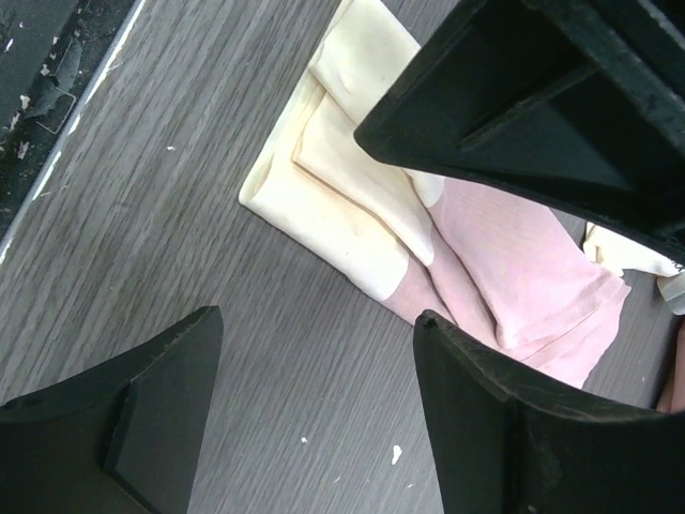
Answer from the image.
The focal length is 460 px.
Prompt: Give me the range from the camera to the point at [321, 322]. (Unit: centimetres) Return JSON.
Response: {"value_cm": 18.6}

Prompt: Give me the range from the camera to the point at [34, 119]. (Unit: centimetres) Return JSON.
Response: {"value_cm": 11.4}

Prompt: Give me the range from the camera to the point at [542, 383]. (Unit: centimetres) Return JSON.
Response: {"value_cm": 8.7}

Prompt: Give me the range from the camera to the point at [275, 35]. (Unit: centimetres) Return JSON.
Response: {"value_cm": 14.9}

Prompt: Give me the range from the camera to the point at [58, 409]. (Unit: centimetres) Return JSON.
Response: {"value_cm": 6.7}

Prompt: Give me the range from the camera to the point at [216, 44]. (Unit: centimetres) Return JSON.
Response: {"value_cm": 13.8}

